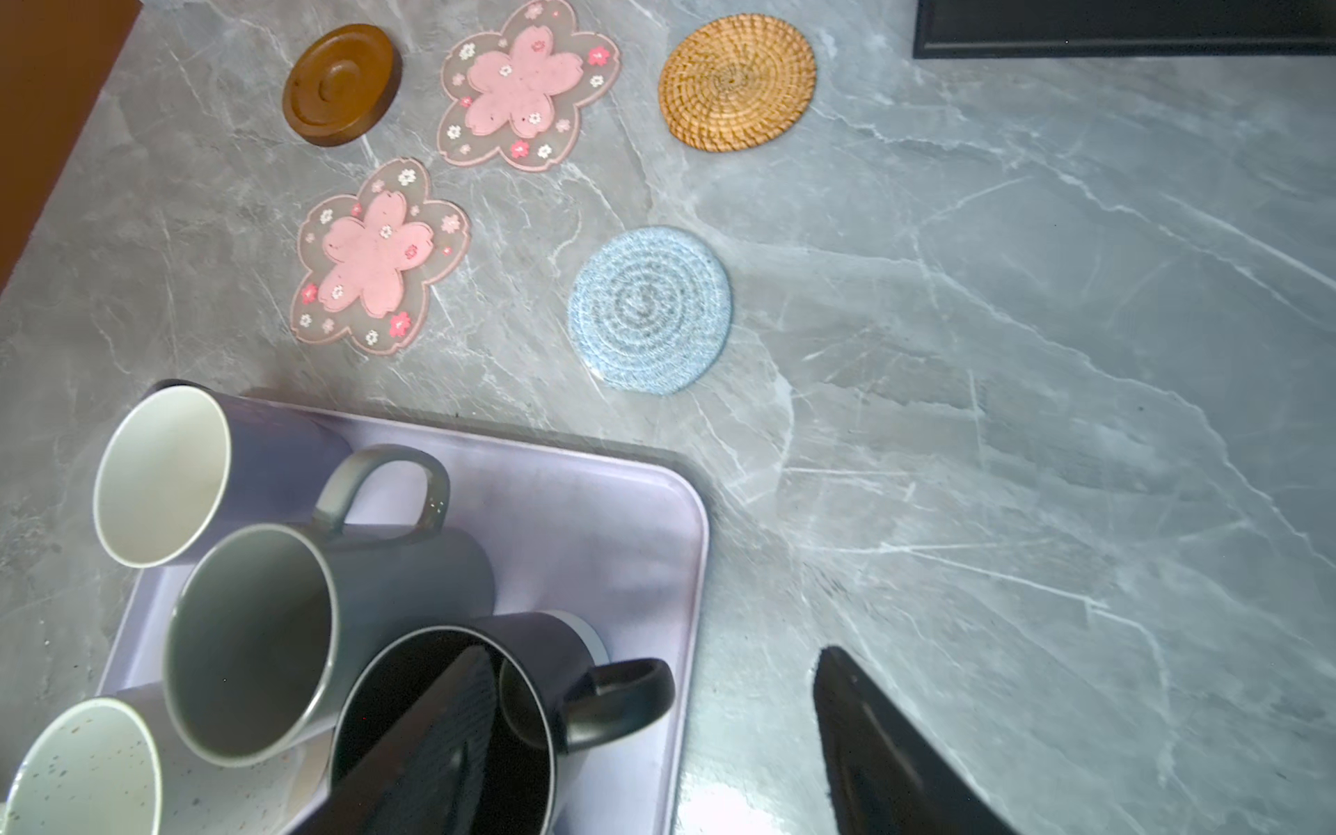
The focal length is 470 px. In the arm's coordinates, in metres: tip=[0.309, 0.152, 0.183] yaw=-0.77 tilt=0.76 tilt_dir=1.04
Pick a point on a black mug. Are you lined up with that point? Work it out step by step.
Black mug: at (573, 700)
Spot straight below the gripper: (717, 588)
Error right in the picture ≈ -0.048 m
Error up in the picture ≈ -0.030 m
Picture right, in the arm's axes = (cos(yaw), sin(yaw)) = (cos(-0.77), sin(-0.77)) = (0.718, -0.696)
Picture up, in the arm's axes = (-sin(yaw), cos(yaw)) = (0.696, 0.718)
Move = error right · picture right + error up · picture up = -0.048 · (0.718, -0.696) + (-0.030) · (0.696, 0.718) = (-0.055, 0.012) m
Goal = tip + move = (0.309, 0.152) + (-0.055, 0.012) = (0.254, 0.164) m
Length of the move = √((-0.055)² + 0.012²) = 0.056 m
Lined up (within 0.02 m)? 0.056 ≥ 0.02, so no
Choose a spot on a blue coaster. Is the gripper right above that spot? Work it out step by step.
Blue coaster: at (651, 297)
Spot straight below the gripper: (717, 588)
Error right in the picture ≈ -0.034 m
Error up in the picture ≈ 0.163 m
Picture right, in the arm's axes = (cos(yaw), sin(yaw)) = (cos(-0.77), sin(-0.77)) = (0.718, -0.696)
Picture up, in the arm's axes = (-sin(yaw), cos(yaw)) = (0.696, 0.718)
Move = error right · picture right + error up · picture up = -0.034 · (0.718, -0.696) + 0.163 · (0.696, 0.718) = (0.089, 0.141) m
Goal = tip + move = (0.309, 0.152) + (0.089, 0.141) = (0.398, 0.293) m
Length of the move = √(0.089² + 0.141²) = 0.167 m
Lined up (within 0.02 m)? 0.167 ≥ 0.02, so no
